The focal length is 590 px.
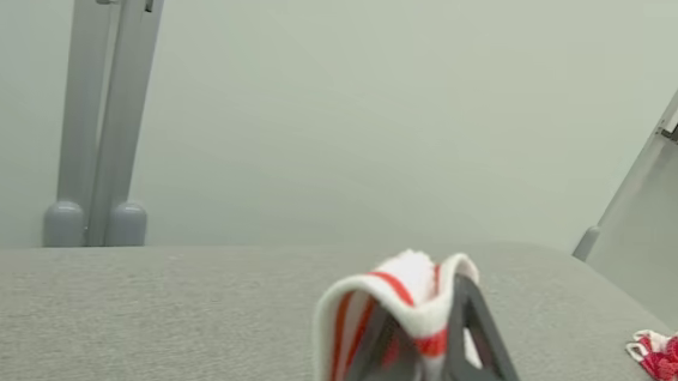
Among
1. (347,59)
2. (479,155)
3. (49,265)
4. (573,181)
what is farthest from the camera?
(573,181)

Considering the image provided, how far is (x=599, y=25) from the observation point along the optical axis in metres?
0.903

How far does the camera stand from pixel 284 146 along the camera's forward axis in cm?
78.1

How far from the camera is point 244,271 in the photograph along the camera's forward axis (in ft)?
1.483

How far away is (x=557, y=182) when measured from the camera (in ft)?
3.470

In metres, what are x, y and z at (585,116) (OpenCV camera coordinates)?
(0.429, -0.130, 0.998)

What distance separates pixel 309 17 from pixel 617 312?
1.582ft

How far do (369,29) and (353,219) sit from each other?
11.12 inches

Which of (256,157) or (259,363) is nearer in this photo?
(259,363)

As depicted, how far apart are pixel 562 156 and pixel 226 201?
1.971 feet

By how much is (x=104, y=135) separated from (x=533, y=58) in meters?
0.598

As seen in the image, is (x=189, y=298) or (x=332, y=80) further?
(x=332, y=80)

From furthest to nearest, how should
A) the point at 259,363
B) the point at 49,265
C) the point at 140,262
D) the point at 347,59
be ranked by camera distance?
the point at 347,59, the point at 140,262, the point at 49,265, the point at 259,363

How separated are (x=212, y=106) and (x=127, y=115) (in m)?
0.092

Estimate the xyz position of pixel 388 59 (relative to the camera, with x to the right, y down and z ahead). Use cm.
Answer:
(6.7, -16.8, 78.0)

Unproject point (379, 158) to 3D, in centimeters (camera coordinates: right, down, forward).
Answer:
(6.0, -4.5, 85.5)

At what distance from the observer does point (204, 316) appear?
0.385 m

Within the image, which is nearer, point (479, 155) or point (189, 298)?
point (189, 298)

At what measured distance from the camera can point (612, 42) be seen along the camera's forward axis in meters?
0.934

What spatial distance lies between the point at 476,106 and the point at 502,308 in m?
0.434

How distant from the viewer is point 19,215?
682 mm

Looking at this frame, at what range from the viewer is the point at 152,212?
751mm

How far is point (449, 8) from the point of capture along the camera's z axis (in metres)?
0.780
